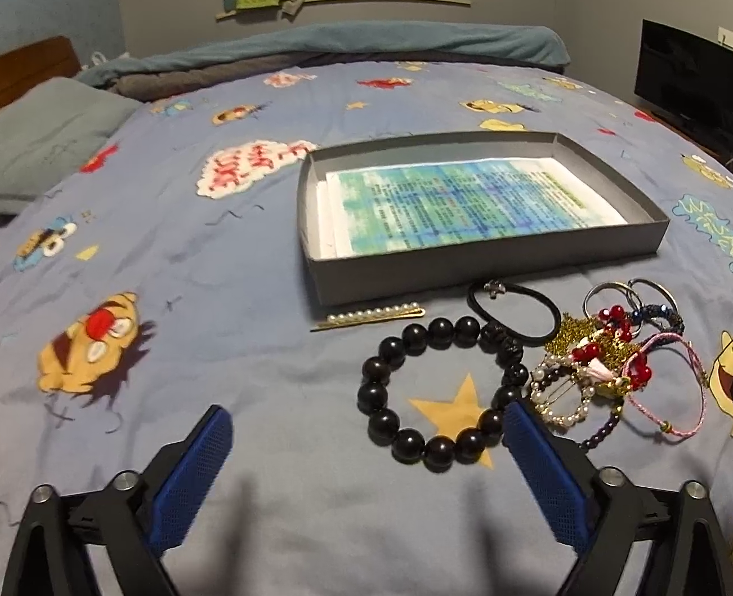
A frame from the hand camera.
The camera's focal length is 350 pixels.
Would point (x=236, y=89) be farther from the viewpoint than point (x=482, y=426)? Write 1 for yes and 0 for no.
Answer:
1
hey which is further back, point (x=128, y=409) or point (x=564, y=242)
Answer:
Point (x=564, y=242).
depth from camera for point (x=568, y=106)
Answer:
57 centimetres.
What distance separates point (x=361, y=457) from the camera?
Answer:
15 centimetres.
How far is point (x=503, y=216) from me, looking through this camera?
Answer:
27 centimetres.
